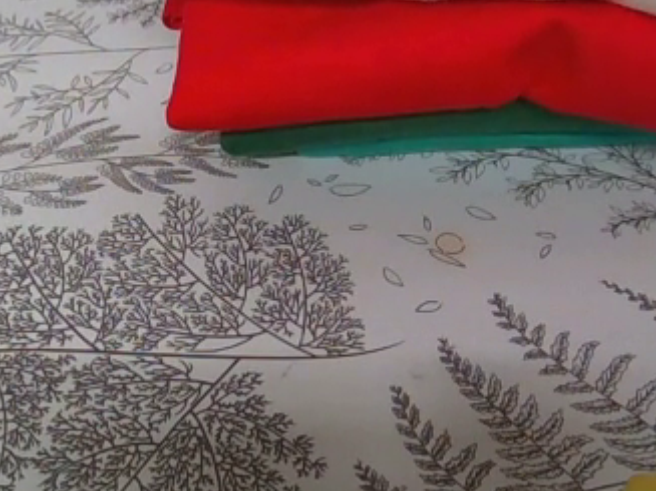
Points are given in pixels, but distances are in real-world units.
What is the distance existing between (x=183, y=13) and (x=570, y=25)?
91mm

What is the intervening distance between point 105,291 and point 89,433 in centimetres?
4.0

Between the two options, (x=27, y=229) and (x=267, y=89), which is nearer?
(x=267, y=89)

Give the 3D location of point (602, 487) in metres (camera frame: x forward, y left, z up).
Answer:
(0.176, -0.057, -0.051)

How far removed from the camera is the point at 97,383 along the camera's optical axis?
183 millimetres

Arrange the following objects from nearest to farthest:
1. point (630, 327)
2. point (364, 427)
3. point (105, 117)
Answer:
point (364, 427) < point (630, 327) < point (105, 117)

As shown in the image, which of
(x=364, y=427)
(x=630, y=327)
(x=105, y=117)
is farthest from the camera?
(x=105, y=117)

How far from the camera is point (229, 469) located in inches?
6.79

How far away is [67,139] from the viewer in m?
0.233

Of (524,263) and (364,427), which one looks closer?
(364,427)

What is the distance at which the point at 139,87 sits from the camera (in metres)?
0.249

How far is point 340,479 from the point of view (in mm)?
173

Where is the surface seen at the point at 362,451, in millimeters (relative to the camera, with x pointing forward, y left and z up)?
(177, -7, -46)

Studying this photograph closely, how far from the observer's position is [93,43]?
0.862 feet

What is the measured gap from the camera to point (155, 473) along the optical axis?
171 mm

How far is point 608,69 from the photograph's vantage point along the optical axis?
182mm

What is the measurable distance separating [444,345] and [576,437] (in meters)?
0.035

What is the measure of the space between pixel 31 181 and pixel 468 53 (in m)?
0.128

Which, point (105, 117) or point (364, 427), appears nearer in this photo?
point (364, 427)

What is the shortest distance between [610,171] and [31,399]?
170mm

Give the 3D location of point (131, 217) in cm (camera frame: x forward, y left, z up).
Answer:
(21.6, 5.5, 0.8)

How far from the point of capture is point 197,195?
0.221 meters
